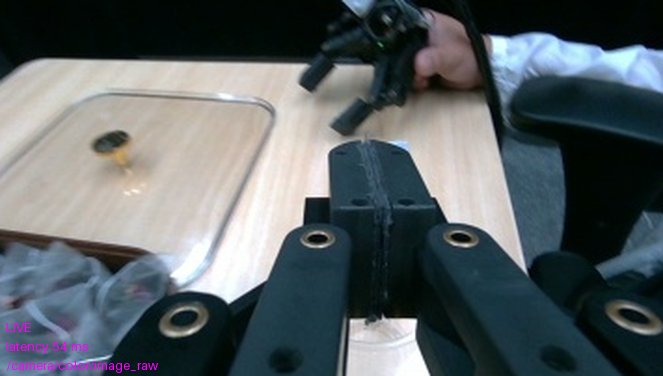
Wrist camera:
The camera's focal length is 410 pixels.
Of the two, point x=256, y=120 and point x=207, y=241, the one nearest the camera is point x=207, y=241.
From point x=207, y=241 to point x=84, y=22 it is 120.1 cm.
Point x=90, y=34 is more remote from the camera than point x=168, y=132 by 79.6 cm.
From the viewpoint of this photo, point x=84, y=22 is 119.7 cm away.
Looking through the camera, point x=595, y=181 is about 39.2 cm away.
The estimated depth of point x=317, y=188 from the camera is 35.7 cm.
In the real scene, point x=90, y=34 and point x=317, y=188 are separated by 121.3 cm, point to point.
